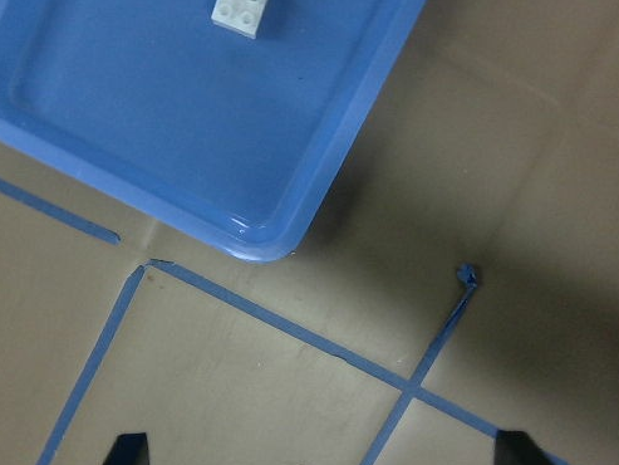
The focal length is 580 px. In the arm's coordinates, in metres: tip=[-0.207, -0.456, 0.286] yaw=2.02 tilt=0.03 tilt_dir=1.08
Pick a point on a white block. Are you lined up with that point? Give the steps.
White block: at (241, 1)
Going straight down, the gripper lands at: (292, 254)
Offset right in the image ≈ -0.033 m
Offset up in the image ≈ 0.182 m
Image right, in the arm's axes = (cos(yaw), sin(yaw)) = (cos(2.02), sin(2.02)) = (-0.434, 0.901)
Image up, in the arm's axes = (-sin(yaw), cos(yaw)) = (-0.901, -0.434)
Move = offset right × image right + offset up × image up = -0.033 × (-0.434, 0.901) + 0.182 × (-0.901, -0.434) = (-0.150, -0.109) m
New position = tip + move = (-0.207, -0.456) + (-0.150, -0.109) = (-0.357, -0.565) m
Distance to move = √((-0.150)² + (-0.109)²) = 0.185 m
Lined up (within 0.02 m)? 0.185 ≥ 0.02, so no
